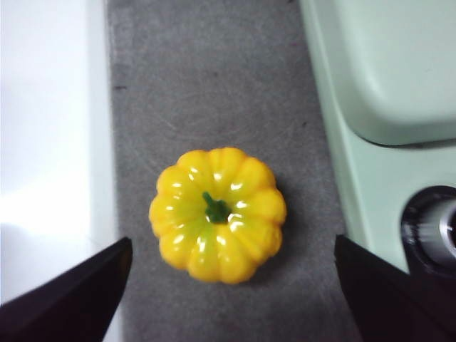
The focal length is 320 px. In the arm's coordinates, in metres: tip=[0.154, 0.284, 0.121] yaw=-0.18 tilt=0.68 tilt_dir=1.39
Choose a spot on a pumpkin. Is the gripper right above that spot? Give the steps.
Pumpkin: at (217, 214)
Where the gripper would land: (234, 254)
Error right in the image ≈ -0.009 m
Error up in the image ≈ 0.020 m
Image right, in the arm's axes = (cos(yaw), sin(yaw)) = (cos(-0.18), sin(-0.18)) = (0.984, -0.179)
Image up, in the arm's axes = (-sin(yaw), cos(yaw)) = (0.179, 0.984)
Move = error right × image right + error up × image up = -0.009 × (0.984, -0.179) + 0.020 × (0.179, 0.984) = (-0.005, 0.021) m
New position = tip + move = (0.154, 0.284) + (-0.005, 0.021) = (0.149, 0.305) m
Distance to move = √((-0.005)² + 0.021²) = 0.022 m
Lined up (within 0.02 m)? 0.022 ≥ 0.02, so no
